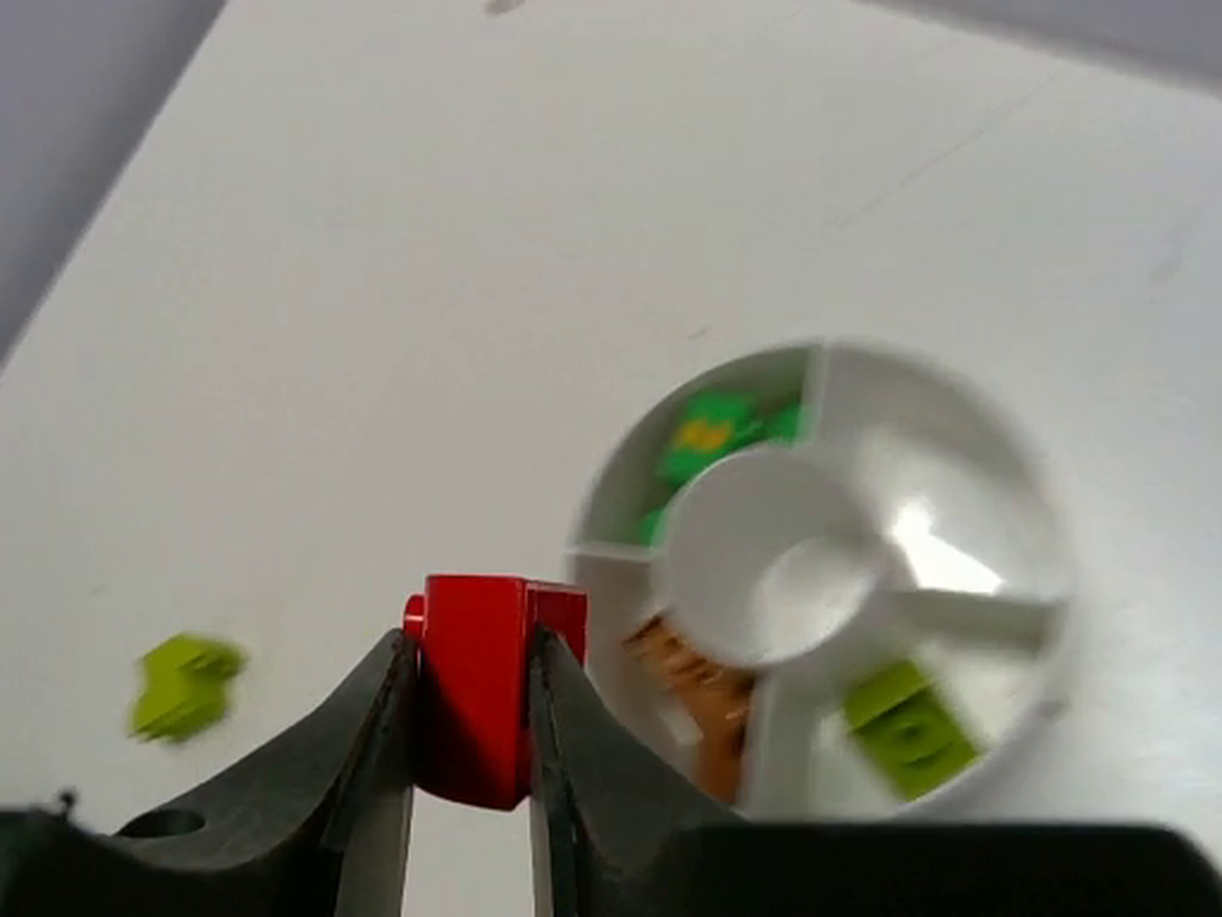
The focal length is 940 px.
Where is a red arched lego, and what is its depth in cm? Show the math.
Pixel: (471, 624)
Opposite edges: (495, 576), (495, 808)
Span in the image = 808 - 576 = 232 px
Real span ≈ 3.5 cm
Distance from the camera = focal length · real span / span in the image = 940 · 3.5 / 232 = 14.2 cm
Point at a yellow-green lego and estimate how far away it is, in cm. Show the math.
Pixel: (910, 736)
Opposite edges: (869, 756), (943, 704)
Span in the image = √((943 - 869)² + (756 - 704)²) = 90 px
Real span ≈ 2.8 cm
Distance from the camera = focal length · real span / span in the image = 940 · 2.8 / 90 = 29.2 cm
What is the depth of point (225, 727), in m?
0.511
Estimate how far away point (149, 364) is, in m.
0.629
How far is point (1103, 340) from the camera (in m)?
0.334
